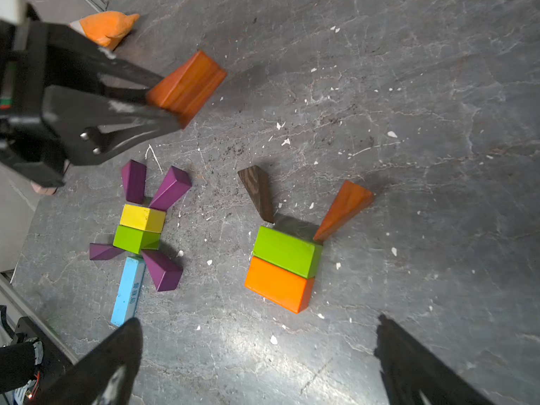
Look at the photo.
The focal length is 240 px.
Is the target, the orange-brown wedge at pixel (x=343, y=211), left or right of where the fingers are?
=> right
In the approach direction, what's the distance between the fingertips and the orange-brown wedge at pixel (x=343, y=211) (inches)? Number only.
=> 4.7
